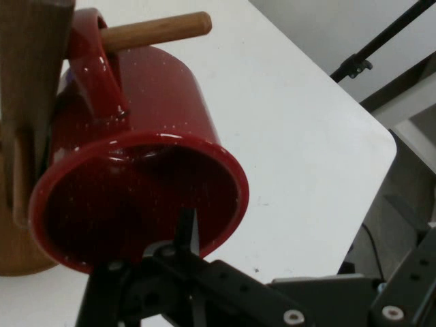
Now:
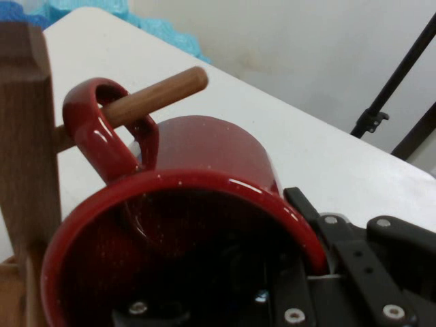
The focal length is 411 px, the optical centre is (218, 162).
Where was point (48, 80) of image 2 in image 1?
[72, 7]
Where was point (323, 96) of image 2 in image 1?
[318, 27]
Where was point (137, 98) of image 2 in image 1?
[144, 29]
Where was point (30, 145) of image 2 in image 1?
[41, 54]
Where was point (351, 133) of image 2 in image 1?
[332, 75]
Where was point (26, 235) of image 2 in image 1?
[17, 121]
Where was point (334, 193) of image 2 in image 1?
[298, 131]
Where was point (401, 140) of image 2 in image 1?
[376, 91]
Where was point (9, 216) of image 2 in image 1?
[7, 104]
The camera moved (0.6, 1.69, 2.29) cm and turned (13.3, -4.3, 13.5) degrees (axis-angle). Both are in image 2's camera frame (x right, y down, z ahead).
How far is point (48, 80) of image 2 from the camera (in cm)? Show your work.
Match in image 1: (72, 7)
Lens distortion: small
Corrected for the turn = (72, 7) rotated by (-13.3, 4.3, -13.5) degrees = (93, 142)
Shift in y = 142 − 80 = 62 px
Pixels from centre = 142 − 162 = -20 px
Depth = (focal length × move down − pixels from centre × move ahead) / shift = (411 × 1.69 − (-20) × 2.29) / 62 = (694.59 − (-45.8)) / 62 = 740.39 / 62 = 11.9 cm
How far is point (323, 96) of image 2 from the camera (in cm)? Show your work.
Match in image 1: (318, 27)
Lens distortion: small
Corrected for the turn = (318, 27) rotated by (-13.3, 4.3, -13.5) degrees = (322, 103)
Shift in y = 103 − 96 = 7 px, too small to triangulate
Depth ≈ 106.6 cm
